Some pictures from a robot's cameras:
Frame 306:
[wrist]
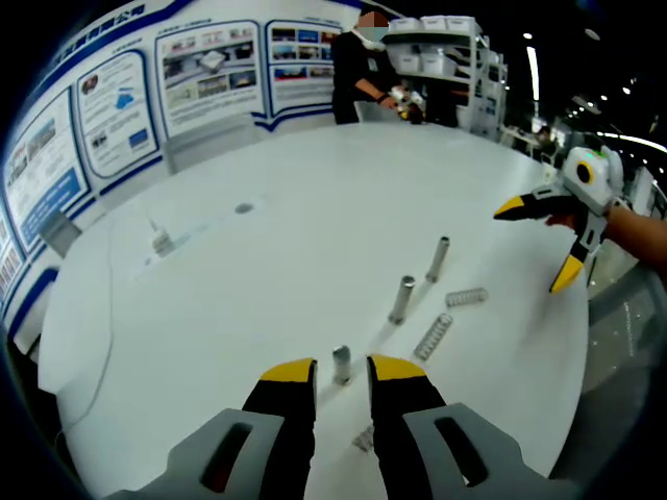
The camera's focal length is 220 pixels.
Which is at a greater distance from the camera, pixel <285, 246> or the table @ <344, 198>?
Measured from the camera, the farther of pixel <285, 246> and the table @ <344, 198> is the table @ <344, 198>.

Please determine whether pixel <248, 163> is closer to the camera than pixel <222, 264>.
No

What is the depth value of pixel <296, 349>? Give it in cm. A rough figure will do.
The depth at pixel <296, 349> is 19 centimetres.

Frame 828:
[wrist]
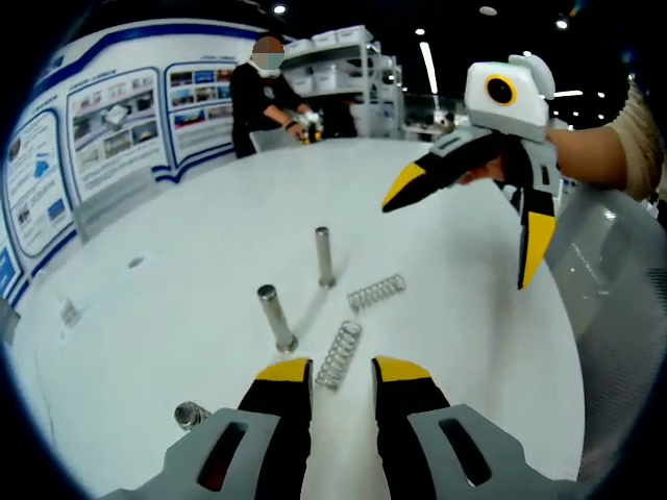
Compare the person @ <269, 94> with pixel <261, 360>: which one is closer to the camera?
Weighing the person @ <269, 94> against pixel <261, 360> for camera distance, the nearer is pixel <261, 360>.

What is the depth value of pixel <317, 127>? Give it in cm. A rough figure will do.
The estimated depth of pixel <317, 127> from the camera is 129 centimetres.

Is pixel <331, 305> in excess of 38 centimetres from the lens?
No

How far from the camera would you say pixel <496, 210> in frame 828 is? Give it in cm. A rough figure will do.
The camera is separated from pixel <496, 210> in frame 828 by 34 centimetres.

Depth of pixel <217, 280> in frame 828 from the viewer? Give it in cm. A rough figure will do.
The depth at pixel <217, 280> in frame 828 is 22 centimetres.

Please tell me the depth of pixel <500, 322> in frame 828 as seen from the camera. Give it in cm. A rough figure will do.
The camera sees pixel <500, 322> in frame 828 at a depth of 15 centimetres.

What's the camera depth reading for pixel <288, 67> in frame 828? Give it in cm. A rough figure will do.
Along the camera's viewing axis, pixel <288, 67> in frame 828 is 209 centimetres out.

